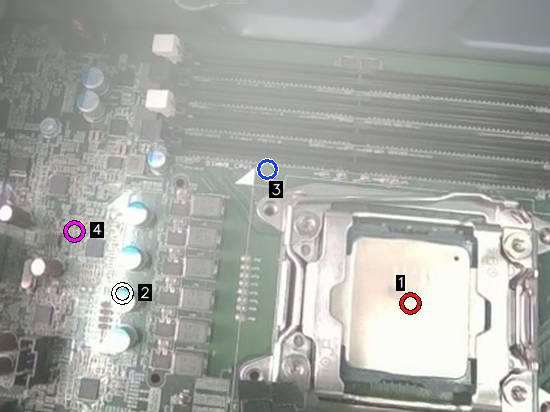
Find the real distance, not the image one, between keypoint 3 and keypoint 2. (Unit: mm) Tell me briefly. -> Roughly 64 mm.
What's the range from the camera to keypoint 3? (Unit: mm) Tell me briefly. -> 182 mm or so.
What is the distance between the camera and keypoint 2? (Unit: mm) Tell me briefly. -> Roughly 164 mm.
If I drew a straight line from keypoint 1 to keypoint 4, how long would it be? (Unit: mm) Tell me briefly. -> 115 mm or so.
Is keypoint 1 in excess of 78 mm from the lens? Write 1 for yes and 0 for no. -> 1
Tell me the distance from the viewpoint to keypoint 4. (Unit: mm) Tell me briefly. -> 175 mm.
